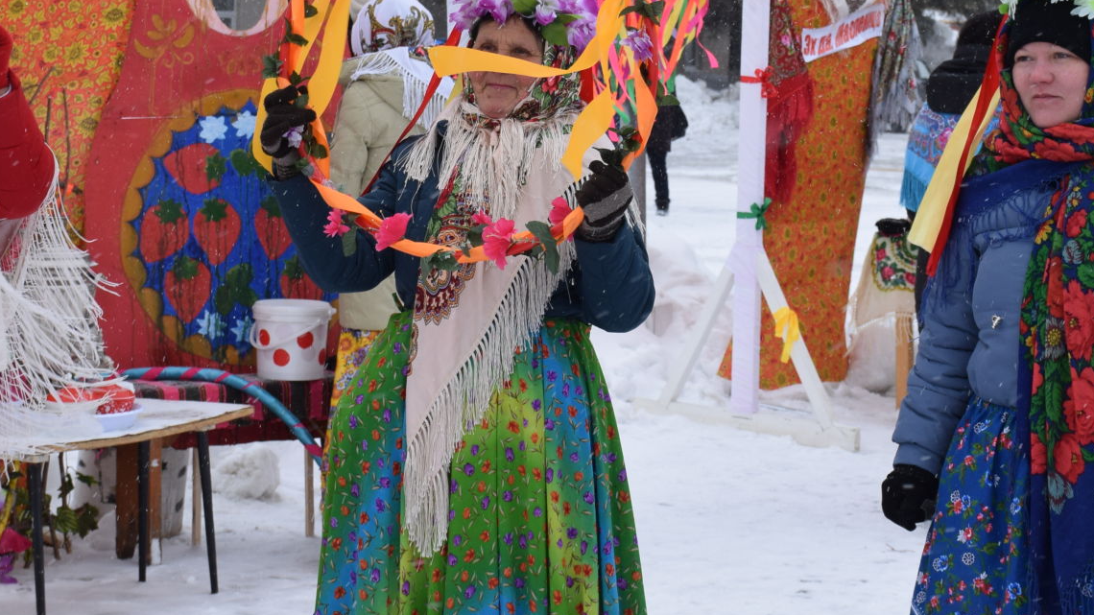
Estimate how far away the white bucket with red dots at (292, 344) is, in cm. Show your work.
Edges: (292, 299), (292, 381)
True size ~ 26.8 cm
Size in the image = 381 - 299 = 82 px
Focal length ~ 1690 px
Distance = focal length * true size / size in the image = 1690 * 26.8 / 82 = 552.3 cm
